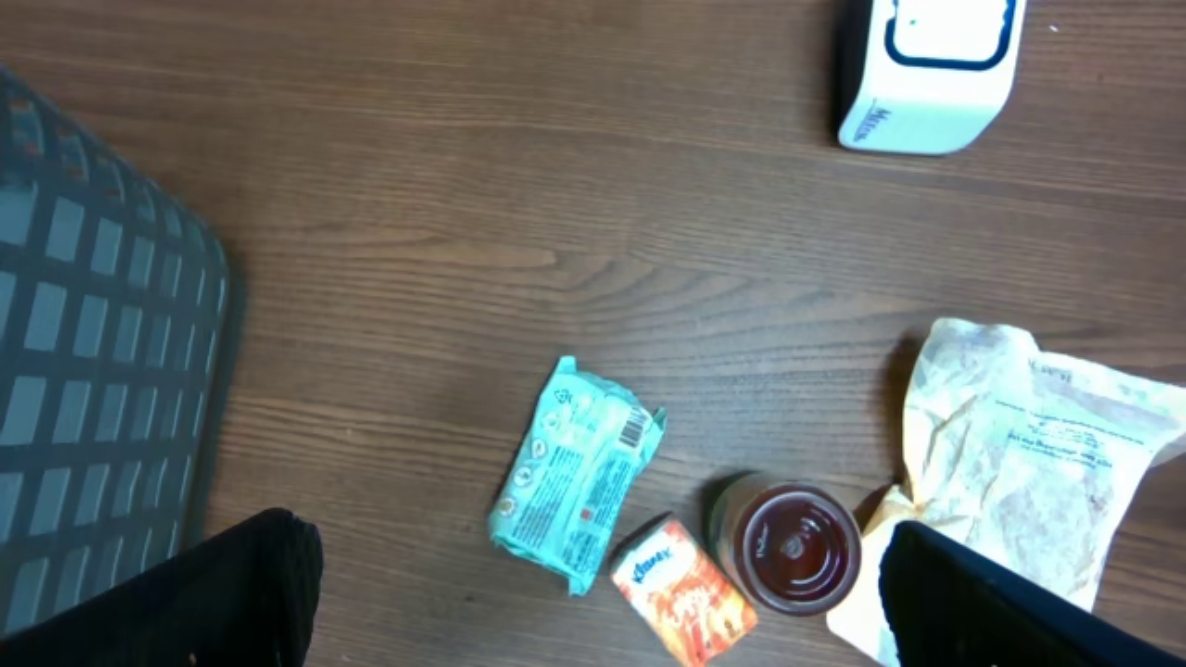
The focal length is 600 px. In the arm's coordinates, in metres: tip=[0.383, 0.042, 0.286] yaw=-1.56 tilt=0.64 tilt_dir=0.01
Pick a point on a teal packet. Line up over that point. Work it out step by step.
Teal packet: pixel (575, 473)
Spot straight below the gripper: (589, 473)
Offset right in the picture ≈ -0.008 m
Offset up in the picture ≈ 0.000 m
Picture right, in the arm's axes = (cos(yaw), sin(yaw)) = (cos(-1.56), sin(-1.56)) = (0.011, -1.000)
Picture up, in the arm's axes = (-sin(yaw), cos(yaw)) = (1.000, 0.011)
Move = offset right × picture right + offset up × picture up = -0.008 × (0.011, -1.000) + 0.000 × (1.000, 0.011) = (0.000, 0.008) m
New position = tip + move = (0.383, 0.042) + (0.000, 0.008) = (0.383, 0.050) m
Distance to move = √(0.000² + 0.008²) = 0.008 m
Lined up to begin with (within 0.02 m)? 0.008 < 0.02, so yes
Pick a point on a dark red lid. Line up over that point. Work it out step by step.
Dark red lid: pixel (794, 541)
Spot straight below the gripper: (589, 473)
Offset right in the picture ≈ 0.102 m
Offset up in the picture ≈ -0.029 m
Picture right, in the arm's axes = (cos(yaw), sin(yaw)) = (cos(-1.56), sin(-1.56)) = (0.011, -1.000)
Picture up, in the arm's axes = (-sin(yaw), cos(yaw)) = (1.000, 0.011)
Move = offset right × picture right + offset up × picture up = 0.102 × (0.011, -1.000) + (-0.029) × (1.000, 0.011) = (-0.028, -0.102) m
New position = tip + move = (0.383, 0.042) + (-0.028, -0.102) = (0.355, -0.060) m
Distance to move = √((-0.028)² + (-0.102)²) = 0.106 m
Lined up to begin with (within 0.02 m)? 0.106 ≥ 0.02, so no
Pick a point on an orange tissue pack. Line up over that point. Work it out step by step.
Orange tissue pack: pixel (682, 590)
Spot straight below the gripper: (589, 473)
Offset right in the picture ≈ 0.055 m
Offset up in the picture ≈ -0.065 m
Picture right, in the arm's axes = (cos(yaw), sin(yaw)) = (cos(-1.56), sin(-1.56)) = (0.011, -1.000)
Picture up, in the arm's axes = (-sin(yaw), cos(yaw)) = (1.000, 0.011)
Move = offset right × picture right + offset up × picture up = 0.055 × (0.011, -1.000) + (-0.065) × (1.000, 0.011) = (-0.064, -0.056) m
New position = tip + move = (0.383, 0.042) + (-0.064, -0.056) = (0.319, -0.014) m
Distance to move = √((-0.064)² + (-0.056)²) = 0.085 m
Lined up to begin with (within 0.02 m)? 0.085 ≥ 0.02, so no
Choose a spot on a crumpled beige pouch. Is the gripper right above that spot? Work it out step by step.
Crumpled beige pouch: pixel (1038, 473)
Spot straight below the gripper: (589, 473)
Offset right in the picture ≈ 0.248 m
Offset up in the picture ≈ 0.004 m
Picture right, in the arm's axes = (cos(yaw), sin(yaw)) = (cos(-1.56), sin(-1.56)) = (0.011, -1.000)
Picture up, in the arm's axes = (-sin(yaw), cos(yaw)) = (1.000, 0.011)
Move = offset right × picture right + offset up × picture up = 0.248 × (0.011, -1.000) + 0.004 × (1.000, 0.011) = (0.007, -0.248) m
New position = tip + move = (0.383, 0.042) + (0.007, -0.248) = (0.390, -0.206) m
Distance to move = √(0.007² + (-0.248)²) = 0.248 m
Lined up (within 0.02 m)? 0.248 ≥ 0.02, so no
